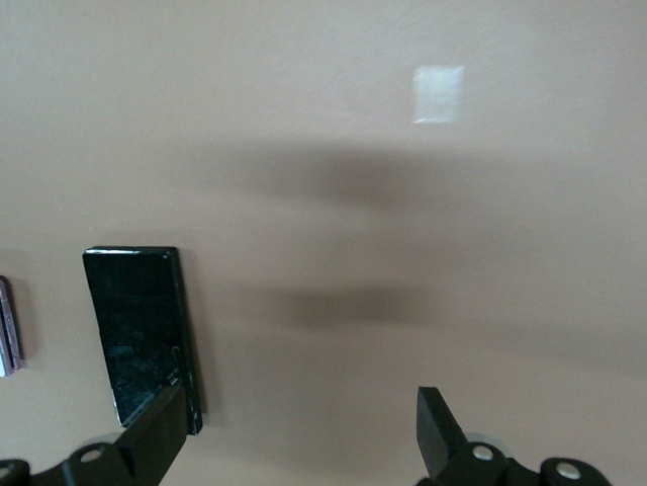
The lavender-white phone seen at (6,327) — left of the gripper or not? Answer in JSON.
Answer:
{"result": true}
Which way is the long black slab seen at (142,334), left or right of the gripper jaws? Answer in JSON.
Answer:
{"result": "left"}
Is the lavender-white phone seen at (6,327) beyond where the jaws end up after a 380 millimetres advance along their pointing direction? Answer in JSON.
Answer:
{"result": false}
